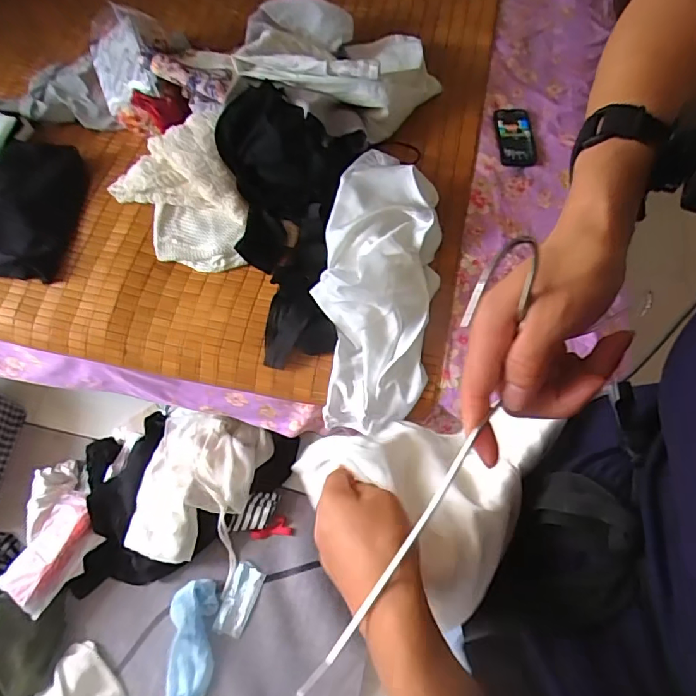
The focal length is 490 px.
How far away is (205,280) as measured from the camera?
3.261ft

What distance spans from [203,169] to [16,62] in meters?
0.686

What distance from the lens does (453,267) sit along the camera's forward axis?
100.3 centimetres

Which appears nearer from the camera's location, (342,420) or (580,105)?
(342,420)

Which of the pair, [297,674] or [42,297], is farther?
[297,674]

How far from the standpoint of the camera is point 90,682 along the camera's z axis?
1.054m

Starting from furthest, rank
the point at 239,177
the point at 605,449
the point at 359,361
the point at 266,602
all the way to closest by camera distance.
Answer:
the point at 266,602
the point at 239,177
the point at 359,361
the point at 605,449

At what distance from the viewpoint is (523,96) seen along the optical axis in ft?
3.993

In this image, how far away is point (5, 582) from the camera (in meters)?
1.083

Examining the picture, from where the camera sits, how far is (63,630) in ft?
3.635

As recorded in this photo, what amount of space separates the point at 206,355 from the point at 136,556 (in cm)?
57.2

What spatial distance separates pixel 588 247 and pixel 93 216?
1.061 metres

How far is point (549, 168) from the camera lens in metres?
1.128

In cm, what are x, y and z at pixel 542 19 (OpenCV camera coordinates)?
(53.2, -89.9, 134.5)

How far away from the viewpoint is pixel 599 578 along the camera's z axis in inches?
11.11

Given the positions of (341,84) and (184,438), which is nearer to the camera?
(341,84)

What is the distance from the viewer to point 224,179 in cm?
100.7

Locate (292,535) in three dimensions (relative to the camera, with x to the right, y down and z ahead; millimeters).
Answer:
(-136, 461, 1205)

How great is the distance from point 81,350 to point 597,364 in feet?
3.136

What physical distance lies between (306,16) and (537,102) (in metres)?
0.596

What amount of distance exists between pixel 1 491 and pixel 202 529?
533 millimetres

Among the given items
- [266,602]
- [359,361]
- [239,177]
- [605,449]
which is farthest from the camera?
[266,602]

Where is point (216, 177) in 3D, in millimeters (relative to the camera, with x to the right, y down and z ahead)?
(-269, -349, 1002)
